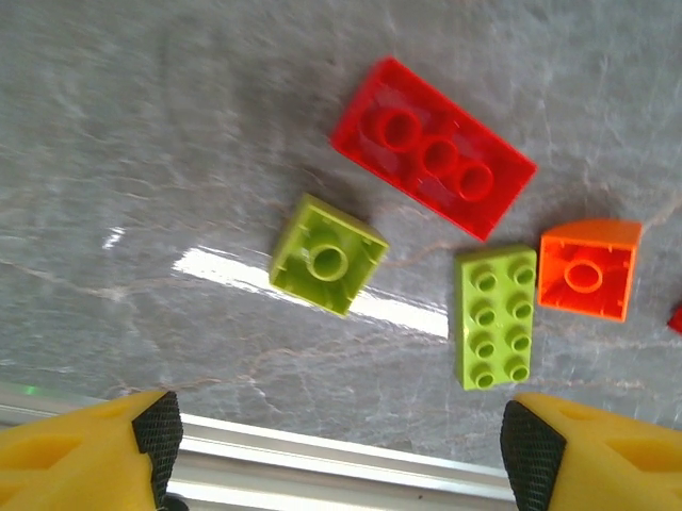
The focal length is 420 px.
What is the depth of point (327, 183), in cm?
15.6
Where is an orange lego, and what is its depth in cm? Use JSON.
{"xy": [588, 256], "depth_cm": 16.1}
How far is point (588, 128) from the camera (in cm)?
16.3
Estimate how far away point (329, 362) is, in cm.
18.5
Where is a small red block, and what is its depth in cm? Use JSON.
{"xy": [401, 130], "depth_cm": 13.4}
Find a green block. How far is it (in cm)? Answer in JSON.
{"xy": [496, 279], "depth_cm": 16.8}
